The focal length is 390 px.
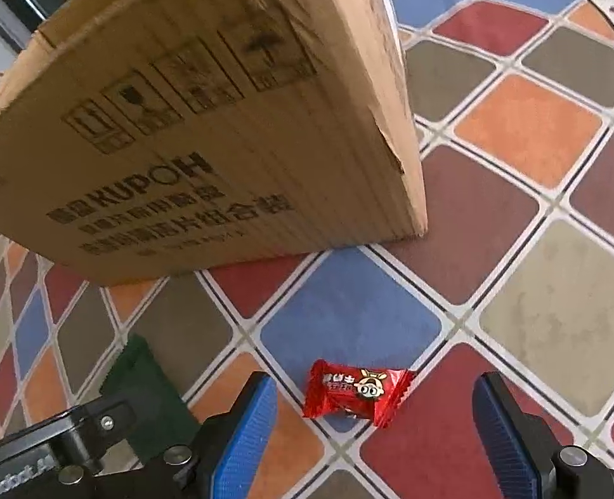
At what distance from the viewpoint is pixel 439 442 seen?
0.14 meters

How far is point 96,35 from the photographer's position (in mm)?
79

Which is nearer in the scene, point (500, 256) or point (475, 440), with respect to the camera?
point (475, 440)

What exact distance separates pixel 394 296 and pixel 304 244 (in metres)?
0.05

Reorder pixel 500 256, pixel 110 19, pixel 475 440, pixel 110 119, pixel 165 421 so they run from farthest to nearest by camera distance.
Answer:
pixel 165 421
pixel 500 256
pixel 475 440
pixel 110 119
pixel 110 19

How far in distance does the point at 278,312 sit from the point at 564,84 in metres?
0.21

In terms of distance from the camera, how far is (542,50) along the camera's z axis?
0.666ft

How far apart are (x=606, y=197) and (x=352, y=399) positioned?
152 mm

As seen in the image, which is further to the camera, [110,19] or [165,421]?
[165,421]

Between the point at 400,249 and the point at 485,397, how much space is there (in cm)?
9.8

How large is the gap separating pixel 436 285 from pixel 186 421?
0.14 meters

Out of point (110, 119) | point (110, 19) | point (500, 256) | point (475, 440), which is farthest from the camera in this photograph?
point (500, 256)

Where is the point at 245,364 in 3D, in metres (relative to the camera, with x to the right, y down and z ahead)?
(-0.032, 0.057, 0.190)

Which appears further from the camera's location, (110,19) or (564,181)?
(564,181)

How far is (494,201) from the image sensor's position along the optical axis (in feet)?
0.56

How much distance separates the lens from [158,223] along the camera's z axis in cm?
17.1

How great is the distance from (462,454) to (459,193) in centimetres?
12.2

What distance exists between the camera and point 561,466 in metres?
0.06

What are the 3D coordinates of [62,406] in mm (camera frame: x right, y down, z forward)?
(-194, 113, 240)

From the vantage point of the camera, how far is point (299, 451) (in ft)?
0.52

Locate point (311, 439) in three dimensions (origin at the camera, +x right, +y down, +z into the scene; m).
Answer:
(0.000, 0.083, 0.159)

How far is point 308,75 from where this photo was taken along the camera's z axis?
9.4cm

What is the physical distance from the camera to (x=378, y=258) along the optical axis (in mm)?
185
